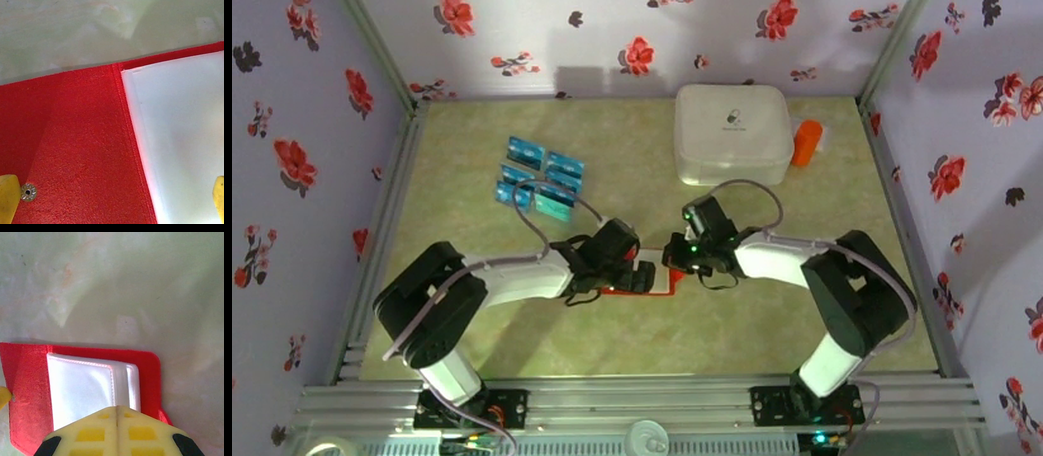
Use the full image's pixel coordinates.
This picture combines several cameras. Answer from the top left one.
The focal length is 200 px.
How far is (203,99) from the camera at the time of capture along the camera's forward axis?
11.6cm

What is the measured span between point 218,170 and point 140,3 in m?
0.111

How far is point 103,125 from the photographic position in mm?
107

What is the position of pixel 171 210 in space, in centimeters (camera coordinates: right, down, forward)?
(3.5, 5.7, 11.2)

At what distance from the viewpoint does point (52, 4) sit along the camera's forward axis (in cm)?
10.7

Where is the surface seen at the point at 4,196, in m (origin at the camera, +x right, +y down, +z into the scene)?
(-0.046, 0.036, 0.084)

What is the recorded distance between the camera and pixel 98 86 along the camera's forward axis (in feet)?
0.351

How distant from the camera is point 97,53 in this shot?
11.0 cm

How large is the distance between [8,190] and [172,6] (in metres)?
0.135

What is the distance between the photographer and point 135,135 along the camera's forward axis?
0.109 metres

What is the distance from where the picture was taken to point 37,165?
0.329ft

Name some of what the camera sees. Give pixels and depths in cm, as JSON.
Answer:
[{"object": "card holder", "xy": [79, 142], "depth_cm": 10.4}]

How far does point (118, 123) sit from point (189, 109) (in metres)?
0.044

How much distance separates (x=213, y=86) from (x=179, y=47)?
3.2cm

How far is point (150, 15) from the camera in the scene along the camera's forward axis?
11.7 cm
